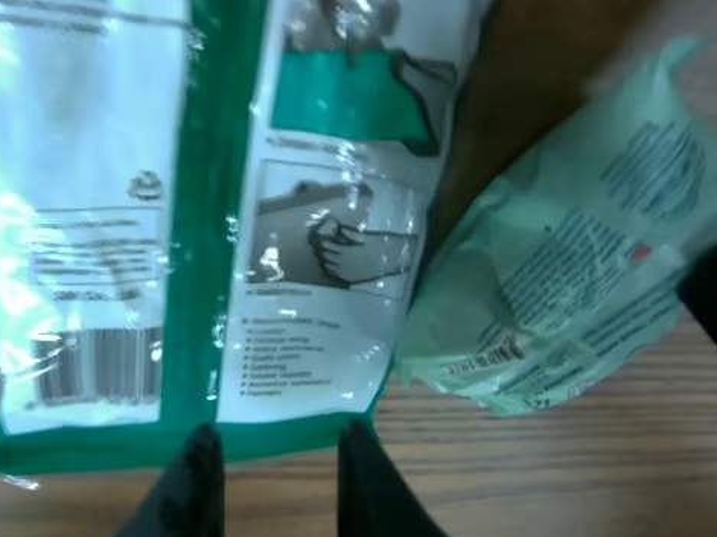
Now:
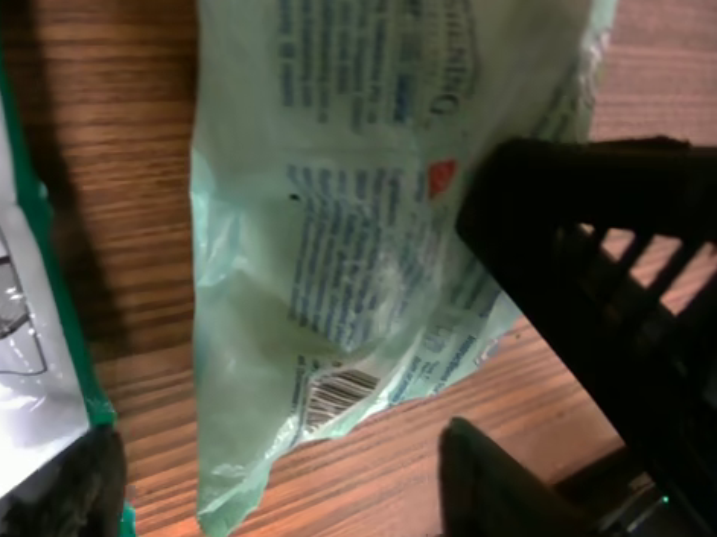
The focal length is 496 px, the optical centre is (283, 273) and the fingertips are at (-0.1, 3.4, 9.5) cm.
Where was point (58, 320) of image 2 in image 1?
[415, 274]
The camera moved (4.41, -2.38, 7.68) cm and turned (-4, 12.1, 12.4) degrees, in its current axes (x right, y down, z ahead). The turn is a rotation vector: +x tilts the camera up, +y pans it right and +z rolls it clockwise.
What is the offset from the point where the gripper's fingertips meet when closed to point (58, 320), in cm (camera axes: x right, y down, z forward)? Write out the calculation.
Match in image 1: (415, 274)
Lens distortion: small
Corrected for the turn = (415, 274) rotated by (4, -12.1, -12.4) degrees = (302, 224)
Shift in x = 302 − 58 = 244 px
Pixels from centre = 302 − 283 = 19 px
Depth = (focal length × move right − pixels from centre × move ahead) / shift = (496 × 4.41 − 19 × 7.68) / 244 = (2187.36 − 145.92) / 244 = 2041.44 / 244 = 8.4 cm
Right of the camera = (x − centre x) × depth / focal length = (58 − 283) × 8.4 / 496 = -3.8 cm
Down from the camera = (y − centre y) × depth / focal length = (320 − 273) × 8.4 / 496 = 0.8 cm
Offset = (right, down, depth) − fingertips = (-3.8, 0.8, 8.4) − (-0.1, 3.4, 9.5) = (-3.7, -2.6, -1.1) cm
Between the fingers? no
